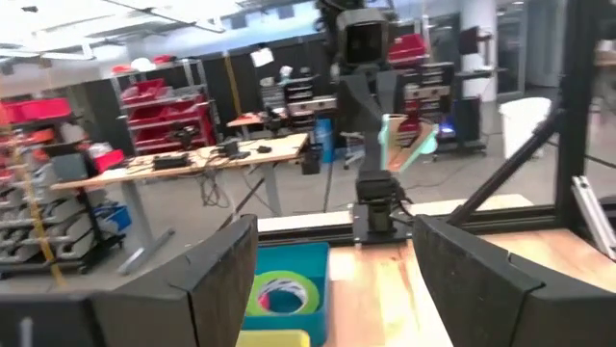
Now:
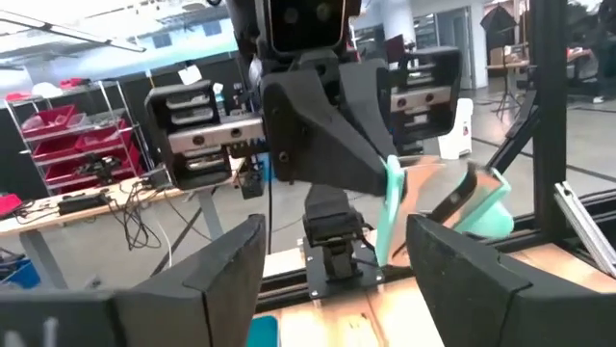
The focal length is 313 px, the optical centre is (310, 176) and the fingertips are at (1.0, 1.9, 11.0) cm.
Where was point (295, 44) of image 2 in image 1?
[357, 59]
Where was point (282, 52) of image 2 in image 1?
[350, 63]
